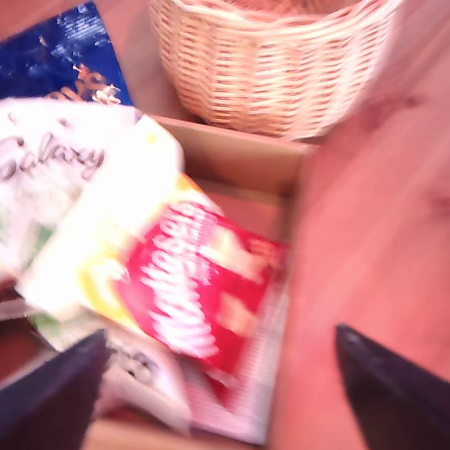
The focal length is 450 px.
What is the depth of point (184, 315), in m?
0.27
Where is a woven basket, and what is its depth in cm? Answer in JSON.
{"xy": [276, 69], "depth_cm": 29.5}
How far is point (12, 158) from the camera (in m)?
0.27
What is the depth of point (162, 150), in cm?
28.3
